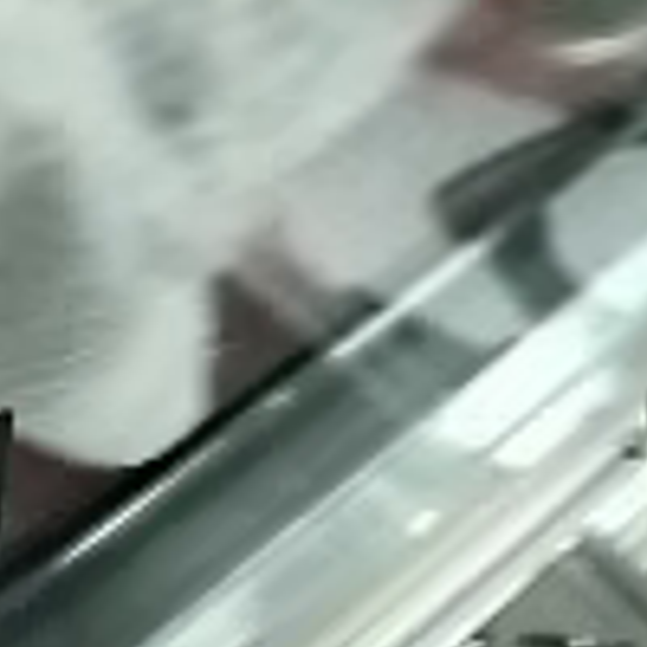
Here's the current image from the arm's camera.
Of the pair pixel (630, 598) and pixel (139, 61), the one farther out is pixel (630, 598).
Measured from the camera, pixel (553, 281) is 412 mm away.
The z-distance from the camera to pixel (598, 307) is 427 mm.
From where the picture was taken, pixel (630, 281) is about 431 mm away.
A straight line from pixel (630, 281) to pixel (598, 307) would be 13 mm long.
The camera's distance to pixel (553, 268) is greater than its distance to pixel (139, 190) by 151 mm.
